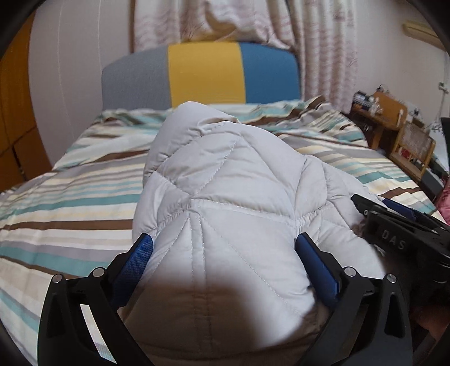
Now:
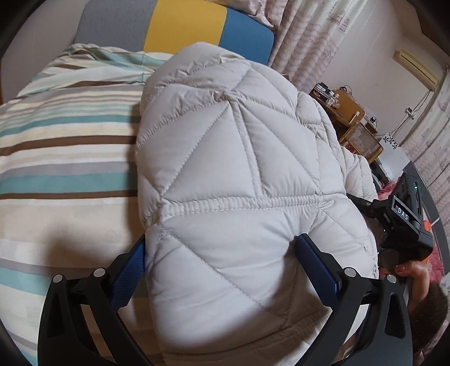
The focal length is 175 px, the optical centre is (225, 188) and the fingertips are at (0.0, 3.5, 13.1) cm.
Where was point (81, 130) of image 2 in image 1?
[101, 214]
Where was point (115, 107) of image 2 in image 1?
[132, 184]
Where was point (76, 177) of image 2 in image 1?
[93, 264]
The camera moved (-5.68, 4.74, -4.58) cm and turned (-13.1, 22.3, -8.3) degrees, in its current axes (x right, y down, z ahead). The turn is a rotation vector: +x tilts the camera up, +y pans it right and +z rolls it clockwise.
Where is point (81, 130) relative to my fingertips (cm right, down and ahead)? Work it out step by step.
Match in image 1: (101, 214)
Lens distortion: noticeable, but triangulation still works here
Without the rotation = (101, 214) rotated by (13.1, -22.3, 8.3) degrees = (-53, 142)
Parallax in x = -53 - 81 = -134 px
Pixels from centre = -53 - 225 = -278 px
Depth = (focal length * move right - pixels from centre * move ahead) / parallax = (175 * (-5.68) - (-278) * (-4.58)) / (-134) = (-994 - 1273.24) / (-134) = -2267.24 / (-134) = 16.9 cm
Right of the camera ≈ -19.7 cm
Down from the camera ≈ -8.0 cm
From the fingertips = (right, down, depth) - fingertips = (-19.7, -8.0, 16.9) - (0.0, 3.5, 13.1) = (-19.7, -11.5, 3.8) cm
Would the fingertips close on that exact spot? no
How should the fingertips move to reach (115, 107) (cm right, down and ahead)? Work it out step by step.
Match in image 1: (132, 184)
Lens distortion: too large to triangulate
Depth by eye ≈ 22.4 cm
Right of the camera ≈ -18.3 cm
Down from the camera ≈ -13.6 cm
From the fingertips = (right, down, depth) - fingertips = (-18.3, -13.6, 22.4) - (0.0, 3.5, 13.1) = (-18.3, -17.1, 9.3) cm
Would the fingertips close on that exact spot? no
